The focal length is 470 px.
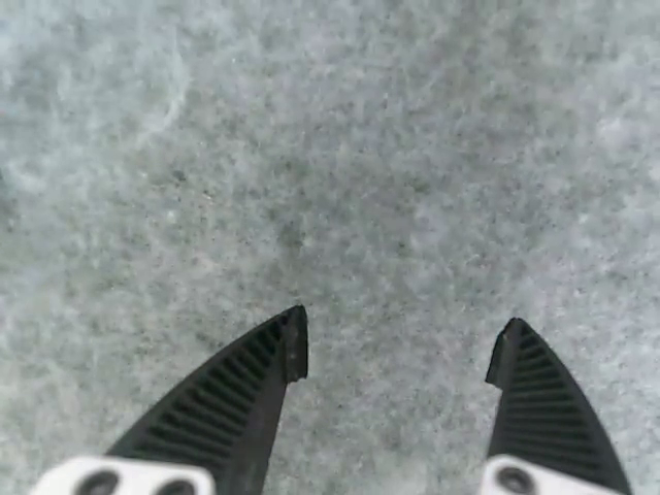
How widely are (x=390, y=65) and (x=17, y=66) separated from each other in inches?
3.62

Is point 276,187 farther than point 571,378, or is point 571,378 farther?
point 276,187

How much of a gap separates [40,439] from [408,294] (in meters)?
0.11

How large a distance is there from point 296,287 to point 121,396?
5.9cm

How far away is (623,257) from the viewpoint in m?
0.13

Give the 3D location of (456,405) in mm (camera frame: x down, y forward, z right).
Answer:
(48, 138, 38)

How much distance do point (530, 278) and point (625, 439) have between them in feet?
0.20

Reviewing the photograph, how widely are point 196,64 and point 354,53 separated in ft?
0.13

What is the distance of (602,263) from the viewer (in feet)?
0.43

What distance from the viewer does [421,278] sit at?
0.13 metres

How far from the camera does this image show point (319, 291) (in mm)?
130

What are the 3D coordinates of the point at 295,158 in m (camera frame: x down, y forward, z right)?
(-0.022, 0.122, -0.008)

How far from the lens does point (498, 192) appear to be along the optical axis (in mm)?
126

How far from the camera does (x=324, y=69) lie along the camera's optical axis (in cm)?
11.8

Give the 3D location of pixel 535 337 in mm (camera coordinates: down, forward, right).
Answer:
(22, 111, 50)

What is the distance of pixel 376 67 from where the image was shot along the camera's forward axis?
0.12 meters

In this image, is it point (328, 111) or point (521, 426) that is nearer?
point (521, 426)

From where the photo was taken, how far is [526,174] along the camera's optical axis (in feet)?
0.41

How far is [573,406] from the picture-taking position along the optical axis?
9.0 cm

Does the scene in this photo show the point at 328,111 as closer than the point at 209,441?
No

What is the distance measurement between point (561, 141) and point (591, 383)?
0.07m
